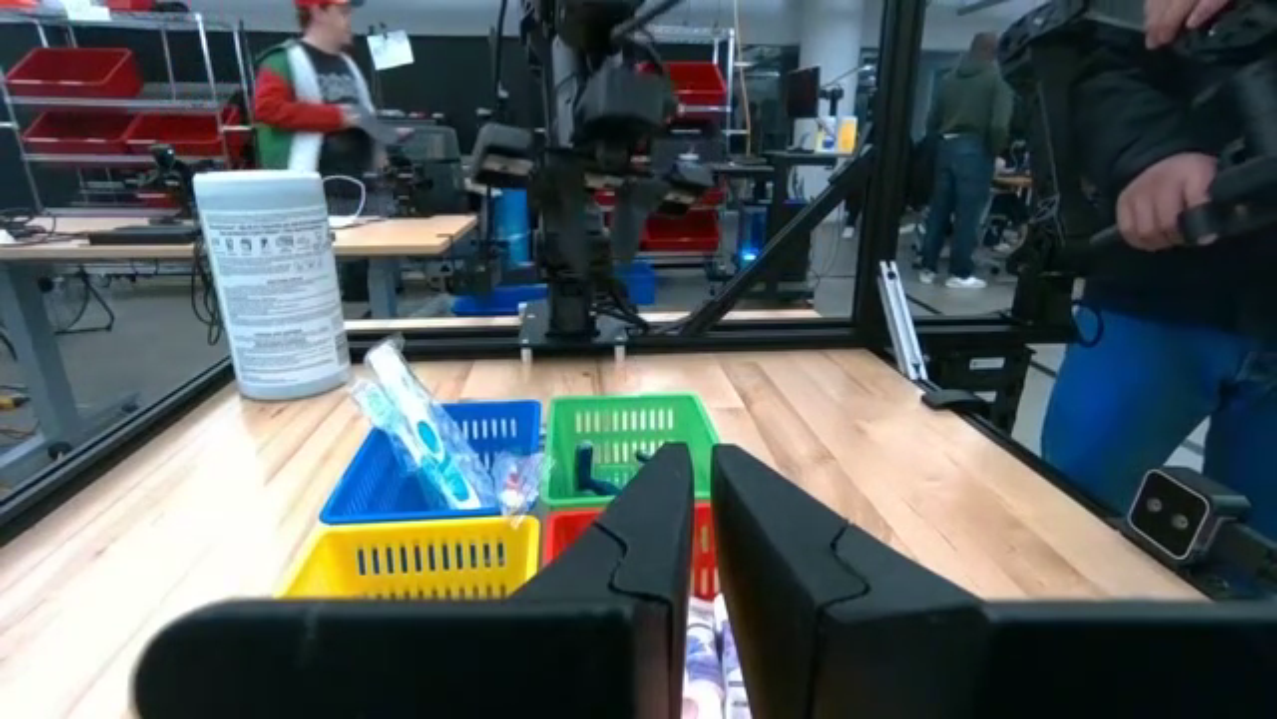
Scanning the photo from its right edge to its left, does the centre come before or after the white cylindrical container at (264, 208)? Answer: Before
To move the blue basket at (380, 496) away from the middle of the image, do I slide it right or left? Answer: Left
